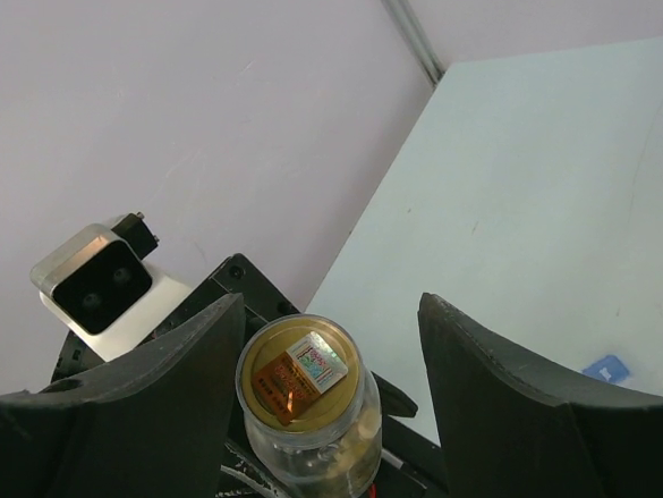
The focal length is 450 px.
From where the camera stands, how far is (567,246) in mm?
582

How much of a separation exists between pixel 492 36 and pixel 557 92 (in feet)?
0.619

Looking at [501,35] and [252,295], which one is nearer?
[252,295]

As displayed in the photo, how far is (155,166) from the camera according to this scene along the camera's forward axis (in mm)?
647

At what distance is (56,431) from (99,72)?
2.127 ft

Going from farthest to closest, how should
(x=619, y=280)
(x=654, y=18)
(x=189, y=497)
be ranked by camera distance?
(x=654, y=18)
(x=619, y=280)
(x=189, y=497)

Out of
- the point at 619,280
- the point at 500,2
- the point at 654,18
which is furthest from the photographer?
the point at 500,2

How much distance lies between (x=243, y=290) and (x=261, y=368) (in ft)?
0.334

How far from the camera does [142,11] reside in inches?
23.73

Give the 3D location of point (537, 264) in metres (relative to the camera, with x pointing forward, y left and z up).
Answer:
(0.594, -0.278, -0.022)

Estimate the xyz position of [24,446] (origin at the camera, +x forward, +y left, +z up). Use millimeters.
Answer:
(50, 35, -22)

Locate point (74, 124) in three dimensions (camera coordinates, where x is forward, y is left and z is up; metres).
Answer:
(0.573, 0.333, 0.161)

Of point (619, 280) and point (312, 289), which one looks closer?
point (619, 280)

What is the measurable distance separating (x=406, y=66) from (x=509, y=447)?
965mm

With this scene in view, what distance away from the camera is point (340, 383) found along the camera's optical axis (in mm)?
135

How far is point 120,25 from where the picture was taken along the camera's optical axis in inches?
23.16

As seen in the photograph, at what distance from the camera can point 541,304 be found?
56.4 centimetres

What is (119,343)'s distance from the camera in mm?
229

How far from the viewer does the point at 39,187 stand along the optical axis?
0.559 m

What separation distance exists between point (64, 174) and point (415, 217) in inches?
21.05

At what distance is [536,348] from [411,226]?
11.98 inches

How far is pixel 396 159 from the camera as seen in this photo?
0.893m

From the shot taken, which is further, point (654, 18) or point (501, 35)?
point (501, 35)
